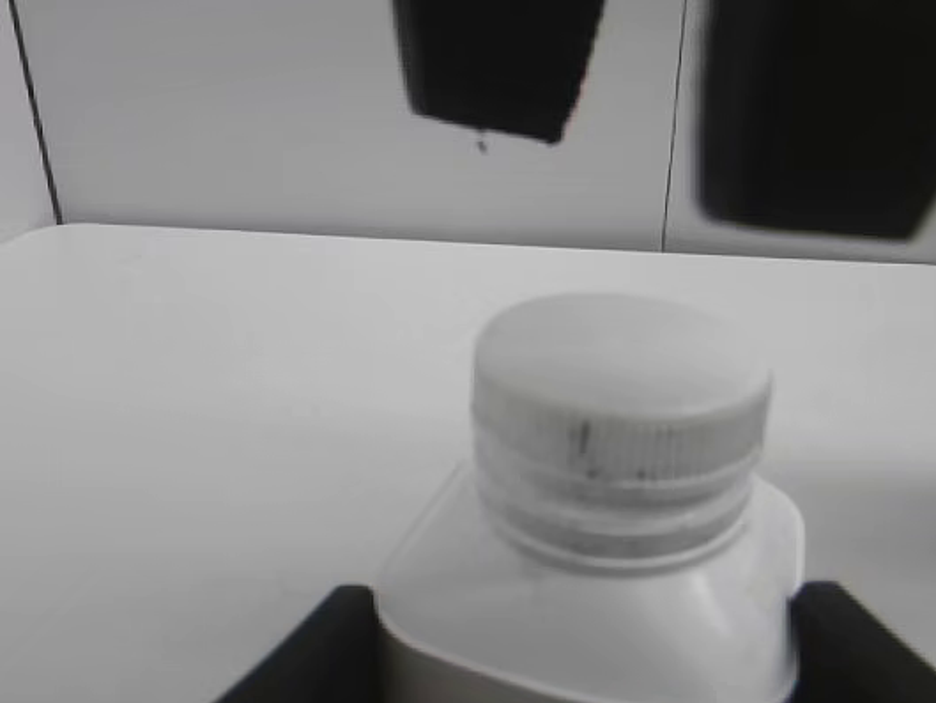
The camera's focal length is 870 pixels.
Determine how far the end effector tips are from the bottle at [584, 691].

Roughly 2.8 cm.

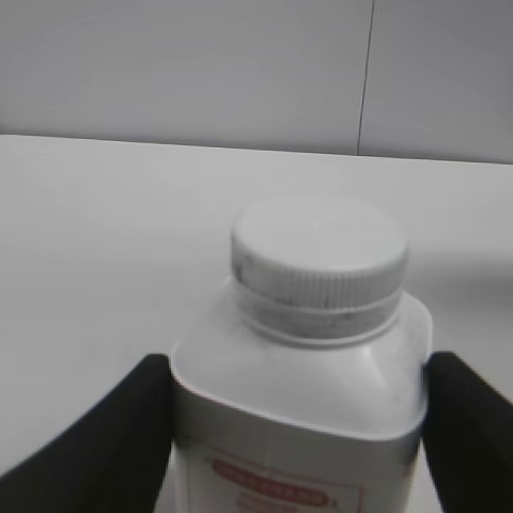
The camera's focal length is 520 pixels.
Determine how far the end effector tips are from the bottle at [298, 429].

Roughly 2.8 cm.

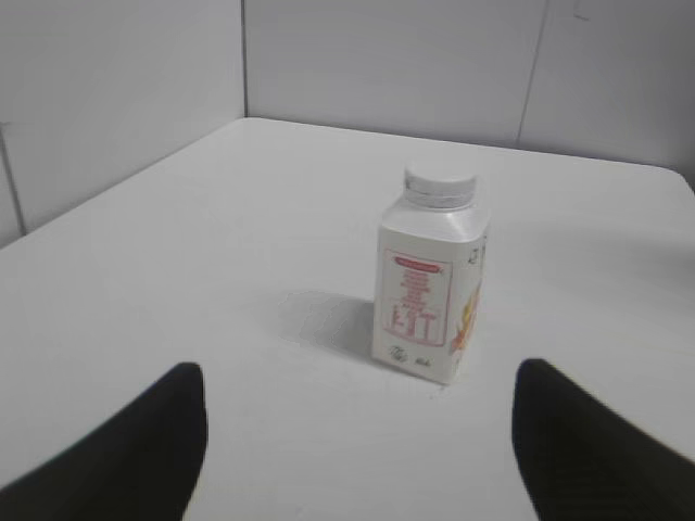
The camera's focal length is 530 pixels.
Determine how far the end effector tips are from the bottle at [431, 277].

Roughly 22.1 cm.

